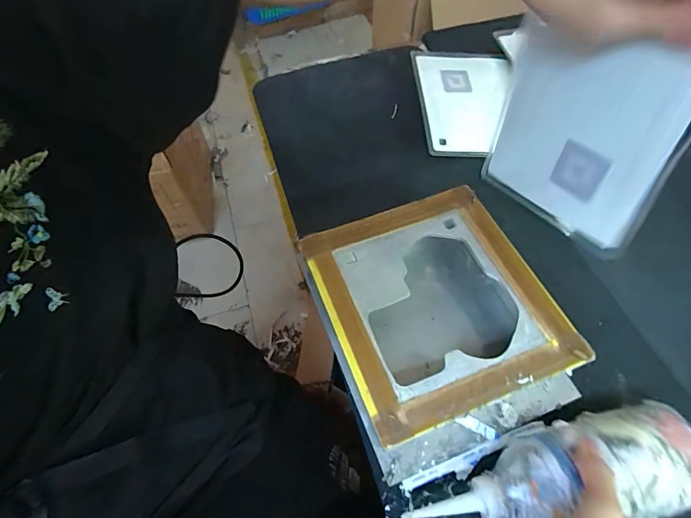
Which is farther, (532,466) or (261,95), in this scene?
(261,95)

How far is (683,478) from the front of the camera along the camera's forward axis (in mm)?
284

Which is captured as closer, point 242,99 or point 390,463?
point 390,463

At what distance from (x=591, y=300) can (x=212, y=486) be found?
0.47m

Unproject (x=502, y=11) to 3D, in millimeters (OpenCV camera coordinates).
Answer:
(264, -420, 653)

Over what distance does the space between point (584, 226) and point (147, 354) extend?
0.45m

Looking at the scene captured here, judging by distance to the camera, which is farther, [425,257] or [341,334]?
[425,257]

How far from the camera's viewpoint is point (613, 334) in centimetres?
40.5

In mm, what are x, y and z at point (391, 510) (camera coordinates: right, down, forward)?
(38, 214, 332)

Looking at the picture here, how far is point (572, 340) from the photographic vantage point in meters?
0.34

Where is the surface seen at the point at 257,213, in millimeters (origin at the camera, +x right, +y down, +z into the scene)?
(-317, -162, 1350)

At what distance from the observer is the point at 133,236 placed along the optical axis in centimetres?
44.5

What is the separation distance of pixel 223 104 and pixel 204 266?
766mm

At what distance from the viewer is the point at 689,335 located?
0.40m

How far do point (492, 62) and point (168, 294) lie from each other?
0.54 meters

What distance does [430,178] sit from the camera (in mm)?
518

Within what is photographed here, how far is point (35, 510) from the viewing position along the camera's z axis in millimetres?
357

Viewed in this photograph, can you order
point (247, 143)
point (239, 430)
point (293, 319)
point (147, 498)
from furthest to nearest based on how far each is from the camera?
1. point (247, 143)
2. point (293, 319)
3. point (239, 430)
4. point (147, 498)

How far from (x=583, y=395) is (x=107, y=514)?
1.583 ft

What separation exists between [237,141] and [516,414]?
1.44m

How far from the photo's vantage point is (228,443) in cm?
45.6

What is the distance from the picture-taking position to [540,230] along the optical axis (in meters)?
0.47

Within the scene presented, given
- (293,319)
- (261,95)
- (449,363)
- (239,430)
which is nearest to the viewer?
(449,363)
